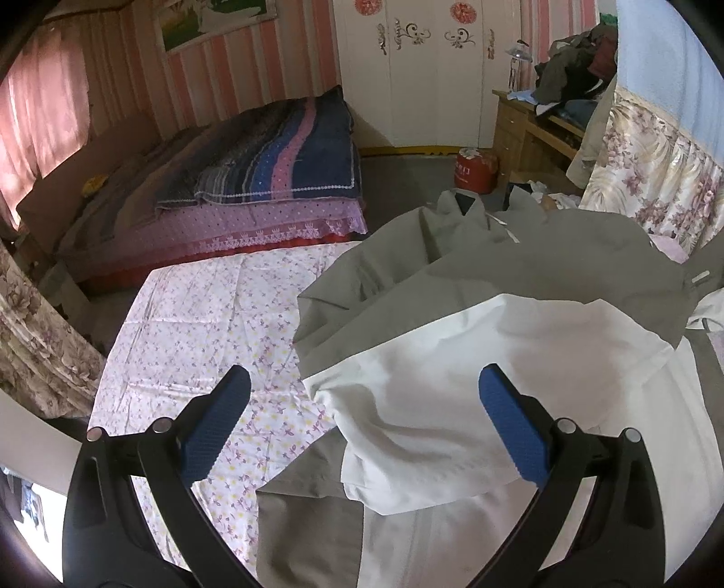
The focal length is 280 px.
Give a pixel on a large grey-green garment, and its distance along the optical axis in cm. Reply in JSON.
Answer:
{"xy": [534, 267], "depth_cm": 20.8}

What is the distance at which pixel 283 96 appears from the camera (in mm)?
2242

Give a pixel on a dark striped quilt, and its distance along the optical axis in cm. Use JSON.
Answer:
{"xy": [272, 158], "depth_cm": 105.6}

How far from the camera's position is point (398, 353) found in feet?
0.544

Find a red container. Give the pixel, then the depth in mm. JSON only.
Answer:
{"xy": [475, 170], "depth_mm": 1648}

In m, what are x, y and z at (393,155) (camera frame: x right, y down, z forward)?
(0.273, -1.183, 2.253)

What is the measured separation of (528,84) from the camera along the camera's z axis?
156.3 centimetres

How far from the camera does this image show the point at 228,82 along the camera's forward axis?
200.4 cm

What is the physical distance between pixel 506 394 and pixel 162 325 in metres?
0.337

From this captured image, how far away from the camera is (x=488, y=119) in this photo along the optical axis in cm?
197.8

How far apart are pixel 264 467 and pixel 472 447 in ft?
0.481

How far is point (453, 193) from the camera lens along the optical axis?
1.002 ft

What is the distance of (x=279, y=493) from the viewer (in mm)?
140

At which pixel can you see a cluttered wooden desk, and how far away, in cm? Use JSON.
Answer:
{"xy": [534, 122], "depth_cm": 115.7}

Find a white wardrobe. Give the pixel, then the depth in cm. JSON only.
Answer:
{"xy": [421, 68], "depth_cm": 167.0}

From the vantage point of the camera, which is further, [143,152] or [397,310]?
[143,152]

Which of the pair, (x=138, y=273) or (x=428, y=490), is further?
(x=138, y=273)

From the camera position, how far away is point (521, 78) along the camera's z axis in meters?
1.547

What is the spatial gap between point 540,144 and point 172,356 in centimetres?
192.5

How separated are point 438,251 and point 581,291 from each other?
14.3 centimetres

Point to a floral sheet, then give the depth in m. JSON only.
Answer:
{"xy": [213, 317], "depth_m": 0.268}

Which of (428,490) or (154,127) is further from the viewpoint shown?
(154,127)

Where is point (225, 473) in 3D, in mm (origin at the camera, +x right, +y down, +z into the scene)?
(-106, 141, 162)
